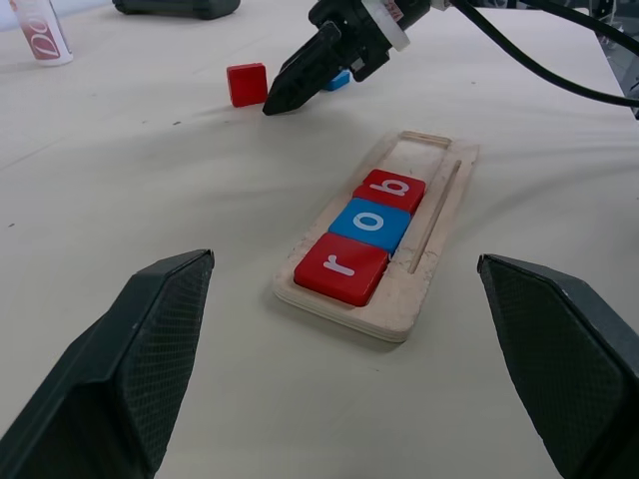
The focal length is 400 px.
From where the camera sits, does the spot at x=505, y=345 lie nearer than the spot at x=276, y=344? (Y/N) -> Y
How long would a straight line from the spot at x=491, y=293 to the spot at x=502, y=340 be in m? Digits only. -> 0.012
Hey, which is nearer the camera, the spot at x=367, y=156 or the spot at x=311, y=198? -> spot at x=311, y=198
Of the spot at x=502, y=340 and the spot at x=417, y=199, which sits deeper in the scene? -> spot at x=417, y=199
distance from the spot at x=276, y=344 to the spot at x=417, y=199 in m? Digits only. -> 0.113
